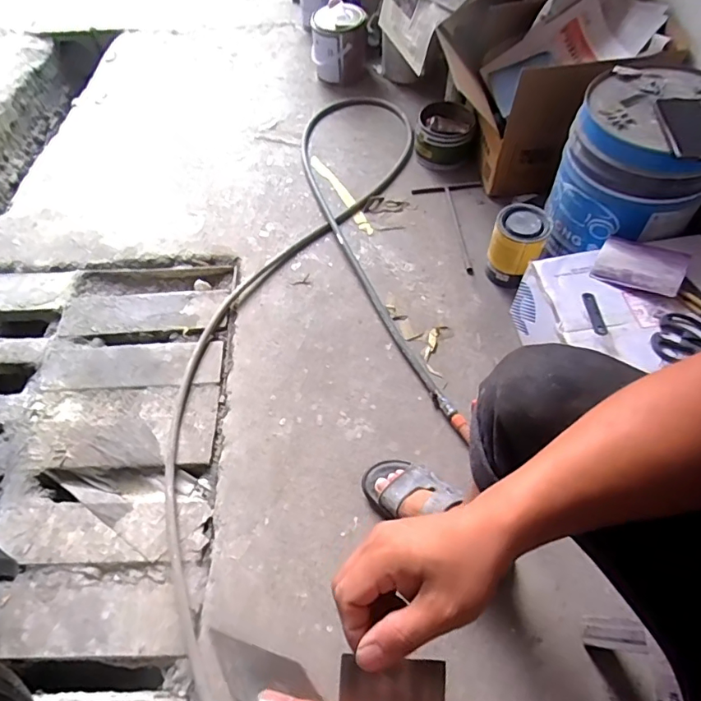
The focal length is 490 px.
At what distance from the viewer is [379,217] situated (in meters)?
1.236

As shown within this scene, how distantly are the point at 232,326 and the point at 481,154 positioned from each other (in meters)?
0.765

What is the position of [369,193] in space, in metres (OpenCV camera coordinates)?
(0.049, -0.402, 1.269)

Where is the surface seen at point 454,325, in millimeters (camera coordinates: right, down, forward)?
(221, -54, 1048)

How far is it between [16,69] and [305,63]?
3.268 feet

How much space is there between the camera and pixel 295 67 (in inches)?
64.66

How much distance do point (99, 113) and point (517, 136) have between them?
1265 millimetres

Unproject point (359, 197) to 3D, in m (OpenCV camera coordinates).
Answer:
(0.023, -0.394, 1.277)

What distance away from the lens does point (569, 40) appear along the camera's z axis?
114.7 cm

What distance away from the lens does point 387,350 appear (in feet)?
3.325

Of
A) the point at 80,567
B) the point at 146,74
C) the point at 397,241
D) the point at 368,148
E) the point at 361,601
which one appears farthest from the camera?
the point at 146,74

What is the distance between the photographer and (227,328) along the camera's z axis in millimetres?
1059

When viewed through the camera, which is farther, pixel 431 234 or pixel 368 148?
pixel 368 148

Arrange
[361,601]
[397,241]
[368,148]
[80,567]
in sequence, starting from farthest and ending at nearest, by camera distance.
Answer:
[368,148]
[397,241]
[80,567]
[361,601]

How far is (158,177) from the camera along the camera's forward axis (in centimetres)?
133.7

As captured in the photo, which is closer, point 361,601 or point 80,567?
point 361,601

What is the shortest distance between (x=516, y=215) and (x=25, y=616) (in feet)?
3.725

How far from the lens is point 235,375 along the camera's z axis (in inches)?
39.10

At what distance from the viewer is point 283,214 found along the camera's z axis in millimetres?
1262

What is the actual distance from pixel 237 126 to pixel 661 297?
1212 mm

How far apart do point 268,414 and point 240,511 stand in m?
0.188

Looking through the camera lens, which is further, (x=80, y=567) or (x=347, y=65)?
(x=347, y=65)

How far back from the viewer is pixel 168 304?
1.090 m
